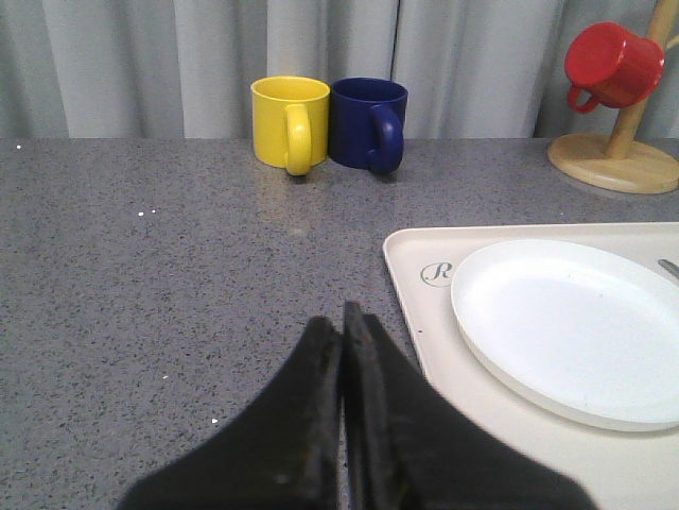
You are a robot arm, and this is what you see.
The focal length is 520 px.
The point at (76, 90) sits 61.0 centimetres from the camera.
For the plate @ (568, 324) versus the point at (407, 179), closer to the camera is the plate @ (568, 324).
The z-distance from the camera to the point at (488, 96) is 66.8 centimetres.
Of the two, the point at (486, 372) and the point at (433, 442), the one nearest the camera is the point at (433, 442).
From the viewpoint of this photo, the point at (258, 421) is 7.5 centimetres away.
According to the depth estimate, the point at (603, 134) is 68.5 centimetres from the camera.
